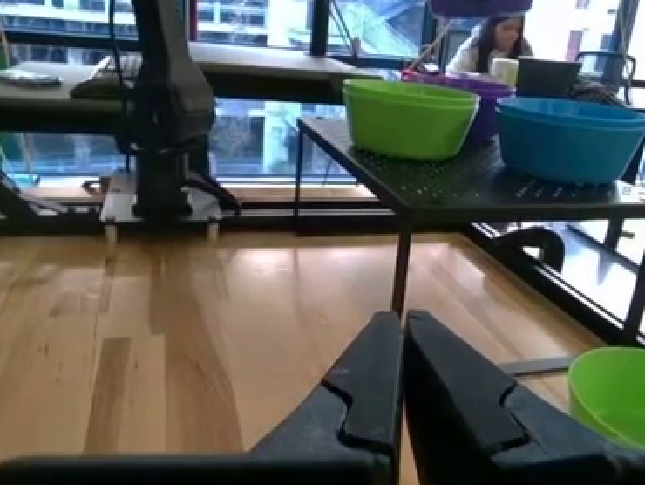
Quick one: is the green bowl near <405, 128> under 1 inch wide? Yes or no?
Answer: No
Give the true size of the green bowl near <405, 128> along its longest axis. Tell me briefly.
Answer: My estimate is 4.0 inches.
